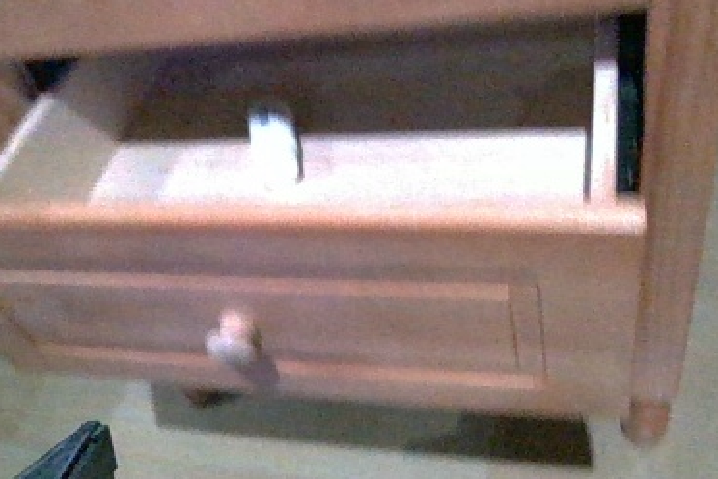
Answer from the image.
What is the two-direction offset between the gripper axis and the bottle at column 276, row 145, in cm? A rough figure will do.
Go 6cm to the left and 9cm down.
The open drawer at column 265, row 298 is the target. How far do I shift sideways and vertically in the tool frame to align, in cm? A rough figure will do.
Shift 5cm to the left and 13cm down.
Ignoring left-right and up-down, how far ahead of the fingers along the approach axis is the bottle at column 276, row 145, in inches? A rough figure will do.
Approx. 15in.
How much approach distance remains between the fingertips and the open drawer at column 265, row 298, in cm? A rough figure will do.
24cm in the pointing direction.
